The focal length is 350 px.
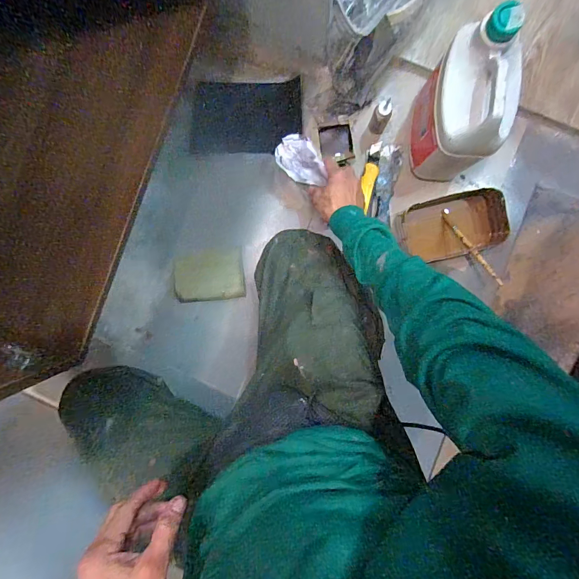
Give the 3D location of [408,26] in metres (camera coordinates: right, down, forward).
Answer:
(0.208, -0.460, 0.614)

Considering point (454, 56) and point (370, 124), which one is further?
point (370, 124)

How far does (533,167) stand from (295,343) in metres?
0.550

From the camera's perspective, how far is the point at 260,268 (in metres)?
0.615

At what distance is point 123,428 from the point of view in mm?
517

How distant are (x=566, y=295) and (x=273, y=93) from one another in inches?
25.88

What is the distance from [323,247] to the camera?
23.26 inches

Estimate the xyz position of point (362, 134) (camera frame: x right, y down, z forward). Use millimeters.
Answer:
(138, -294, 666)

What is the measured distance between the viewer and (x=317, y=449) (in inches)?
15.58

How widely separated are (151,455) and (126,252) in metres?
0.377

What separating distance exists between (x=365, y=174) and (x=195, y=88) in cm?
35.5

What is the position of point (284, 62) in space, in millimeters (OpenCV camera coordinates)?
(-9, -418, 646)

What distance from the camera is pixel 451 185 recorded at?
67.1 centimetres

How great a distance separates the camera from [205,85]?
2.157 feet

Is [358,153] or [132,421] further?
[358,153]

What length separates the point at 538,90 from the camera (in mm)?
622

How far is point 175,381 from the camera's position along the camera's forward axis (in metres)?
0.711

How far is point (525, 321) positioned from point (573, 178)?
0.879 ft

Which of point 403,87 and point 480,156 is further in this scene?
point 403,87

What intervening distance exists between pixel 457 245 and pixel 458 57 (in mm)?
312

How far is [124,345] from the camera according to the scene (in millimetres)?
705
